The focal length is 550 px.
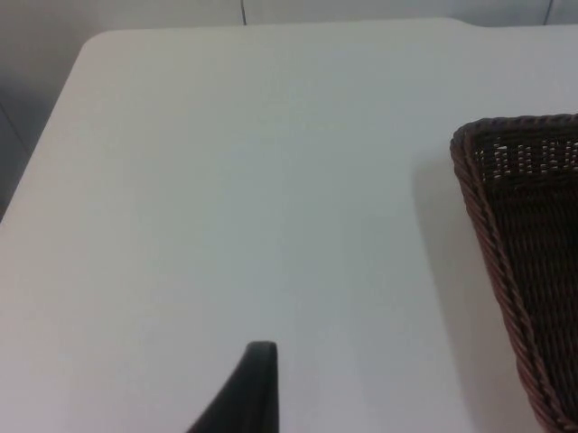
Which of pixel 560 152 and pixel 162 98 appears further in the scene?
pixel 162 98

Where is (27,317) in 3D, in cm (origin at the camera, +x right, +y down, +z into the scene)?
(-21.9, 7.6, 46.3)

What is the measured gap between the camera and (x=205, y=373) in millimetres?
423

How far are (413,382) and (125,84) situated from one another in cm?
48.2

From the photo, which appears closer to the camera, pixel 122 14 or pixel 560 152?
pixel 560 152

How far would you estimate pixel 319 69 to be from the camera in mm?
672

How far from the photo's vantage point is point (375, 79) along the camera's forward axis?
0.65 m

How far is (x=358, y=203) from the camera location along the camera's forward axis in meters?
0.53

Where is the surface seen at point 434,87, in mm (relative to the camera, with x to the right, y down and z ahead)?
(163, -160, 638)

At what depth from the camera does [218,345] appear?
0.44 metres

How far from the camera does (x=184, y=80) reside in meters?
0.67

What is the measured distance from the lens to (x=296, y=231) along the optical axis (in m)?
0.51

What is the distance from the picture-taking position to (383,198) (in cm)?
52.9

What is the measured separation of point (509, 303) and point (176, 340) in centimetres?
25.0

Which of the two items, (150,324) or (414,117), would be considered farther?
(414,117)

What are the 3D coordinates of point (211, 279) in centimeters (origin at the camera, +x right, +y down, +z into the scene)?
(-7.0, 4.6, 47.8)

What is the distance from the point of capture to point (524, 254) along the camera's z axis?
470mm

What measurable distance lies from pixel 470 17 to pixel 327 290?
47.1 cm

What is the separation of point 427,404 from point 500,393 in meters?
0.05

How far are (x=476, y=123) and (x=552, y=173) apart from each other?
9.2cm

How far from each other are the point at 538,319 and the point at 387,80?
0.34 m
